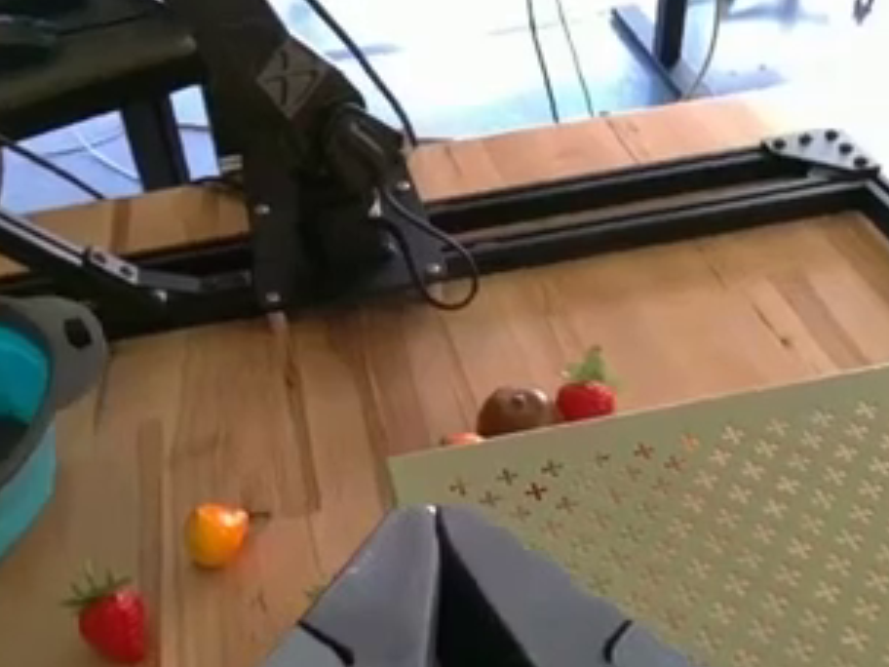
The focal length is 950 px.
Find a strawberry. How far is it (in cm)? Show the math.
Position in the image: (112, 612)
Opposite edges: (79, 582), (145, 648)
Apparent span = sqrt((145 - 79)^2 + (648 - 582)^2) = 93 px
True span ≈ 4.7 cm
Distance from the camera = focal length * true span / apparent span = 950 * 4.7 / 93 = 48.0 cm
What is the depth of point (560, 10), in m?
2.874
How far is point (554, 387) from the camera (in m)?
0.563
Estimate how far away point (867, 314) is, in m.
0.581
